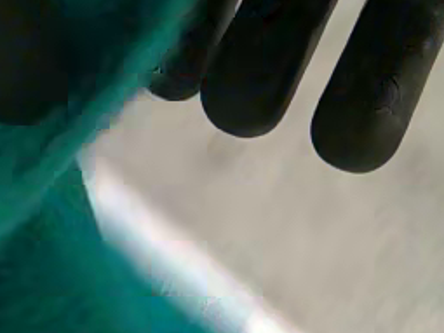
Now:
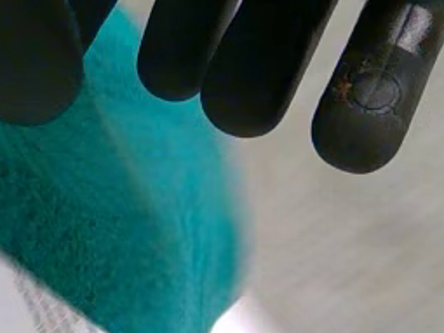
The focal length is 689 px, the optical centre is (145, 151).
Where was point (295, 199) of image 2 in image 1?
[433, 139]
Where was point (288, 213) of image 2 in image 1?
[428, 159]
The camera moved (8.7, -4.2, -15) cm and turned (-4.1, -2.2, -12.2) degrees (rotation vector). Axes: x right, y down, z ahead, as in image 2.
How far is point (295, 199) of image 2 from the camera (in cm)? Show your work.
In image 1: (433, 139)
Lens distortion: small
Corrected for the turn = (433, 139) rotated by (4.1, 2.2, 12.2) degrees = (466, 154)
Parallax in x = 466 − 295 = 171 px
Pixels from centre = 466 − 145 = 321 px
Depth = (focal length × move right − pixels from centre × move ahead) / parallax = (689 × 8.7 − 321 × (-15)) / 171 = (5994.3 − (-4815)) / 171 = 10809.3 / 171 = 63.2 cm
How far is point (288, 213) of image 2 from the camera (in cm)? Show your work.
In image 1: (428, 159)
Lens distortion: small
Corrected for the turn = (428, 159) rotated by (4.1, 2.2, 12.2) degrees = (456, 173)
Parallax in x = 456 − 288 = 168 px
Pixels from centre = 456 − 145 = 311 px
Depth = (focal length × move right − pixels from centre × move ahead) / parallax = (689 × 8.7 − 311 × (-15)) / 168 = (5994.3 − (-4665)) / 168 = 10659.3 / 168 = 63.4 cm
